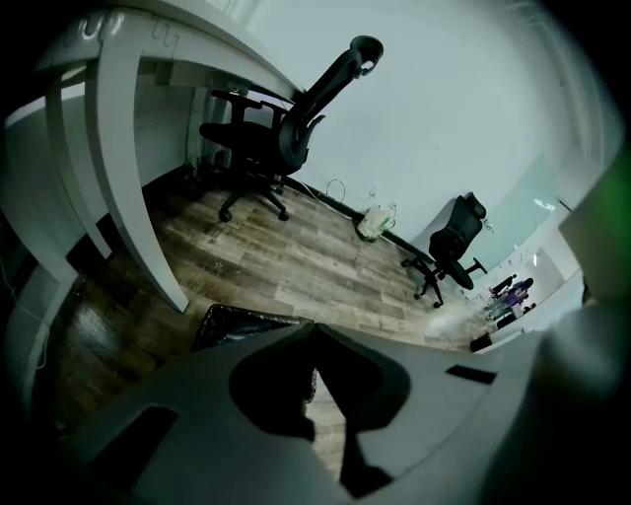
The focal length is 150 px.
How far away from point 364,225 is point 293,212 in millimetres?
669

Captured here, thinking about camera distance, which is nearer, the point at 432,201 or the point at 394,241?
the point at 432,201

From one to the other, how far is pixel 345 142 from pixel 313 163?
1.075 ft

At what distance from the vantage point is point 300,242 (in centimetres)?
97.7

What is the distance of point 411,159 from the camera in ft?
3.466

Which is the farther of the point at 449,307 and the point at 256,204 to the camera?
the point at 449,307

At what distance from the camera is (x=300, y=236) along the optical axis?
3.318ft

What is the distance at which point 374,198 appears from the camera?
1390 mm

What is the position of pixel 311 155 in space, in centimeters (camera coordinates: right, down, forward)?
(-2.7, -82.8, 115.1)

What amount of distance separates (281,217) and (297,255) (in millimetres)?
318

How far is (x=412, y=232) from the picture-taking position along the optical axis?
160.2 cm

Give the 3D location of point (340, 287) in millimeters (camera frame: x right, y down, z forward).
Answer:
(161, 219, 887)

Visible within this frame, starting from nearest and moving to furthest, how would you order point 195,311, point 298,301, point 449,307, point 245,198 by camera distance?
point 195,311 → point 298,301 → point 245,198 → point 449,307

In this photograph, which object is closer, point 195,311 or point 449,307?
point 195,311

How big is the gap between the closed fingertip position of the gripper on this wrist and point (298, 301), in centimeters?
63.3

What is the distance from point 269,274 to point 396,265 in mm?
1258

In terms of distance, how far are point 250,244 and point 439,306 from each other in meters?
1.843

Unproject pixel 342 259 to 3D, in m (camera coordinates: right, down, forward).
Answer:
(0.204, 0.060, 1.061)

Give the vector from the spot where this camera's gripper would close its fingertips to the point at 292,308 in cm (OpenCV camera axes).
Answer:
(-11.1, 21.3, 56.1)

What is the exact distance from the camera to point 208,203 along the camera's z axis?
2.670ft

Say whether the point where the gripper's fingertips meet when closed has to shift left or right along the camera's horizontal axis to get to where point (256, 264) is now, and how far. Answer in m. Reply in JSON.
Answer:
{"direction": "left", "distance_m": 0.299}

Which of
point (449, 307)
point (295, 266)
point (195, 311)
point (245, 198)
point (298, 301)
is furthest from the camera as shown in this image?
point (449, 307)

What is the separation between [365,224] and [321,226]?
438mm

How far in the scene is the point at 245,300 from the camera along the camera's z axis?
59.4 centimetres

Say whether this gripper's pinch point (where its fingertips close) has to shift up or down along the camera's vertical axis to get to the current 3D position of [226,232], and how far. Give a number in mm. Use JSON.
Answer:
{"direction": "up", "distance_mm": 161}

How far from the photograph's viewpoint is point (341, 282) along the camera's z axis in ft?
3.021

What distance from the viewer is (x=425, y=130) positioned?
0.855 meters
